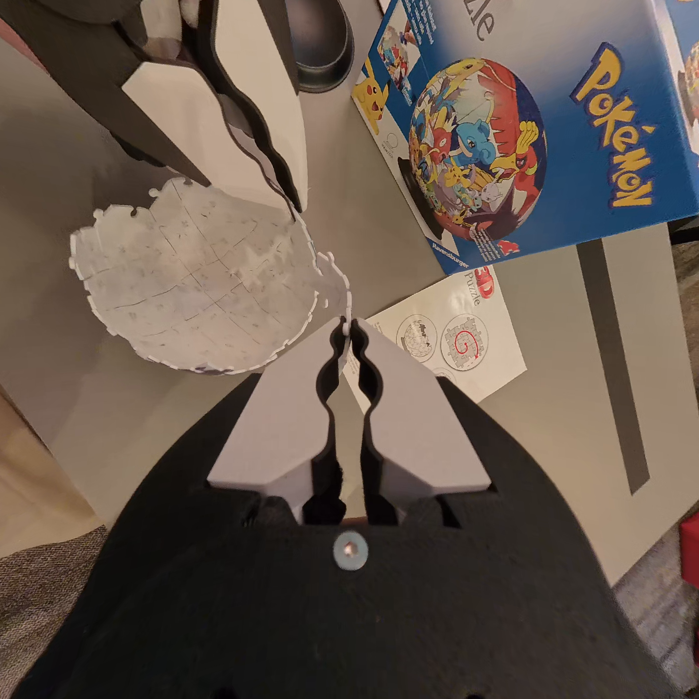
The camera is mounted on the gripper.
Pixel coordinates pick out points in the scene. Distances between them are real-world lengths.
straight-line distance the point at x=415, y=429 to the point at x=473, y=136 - 21.7 cm.
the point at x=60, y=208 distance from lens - 20.9 cm.
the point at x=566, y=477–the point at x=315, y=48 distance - 55.7 cm.
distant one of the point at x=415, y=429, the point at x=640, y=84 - The point at x=640, y=84.
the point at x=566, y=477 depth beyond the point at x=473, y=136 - 20.2 cm.
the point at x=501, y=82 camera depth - 16.7 cm.
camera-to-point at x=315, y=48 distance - 24.3 cm.
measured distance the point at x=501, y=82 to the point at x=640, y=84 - 6.8 cm.
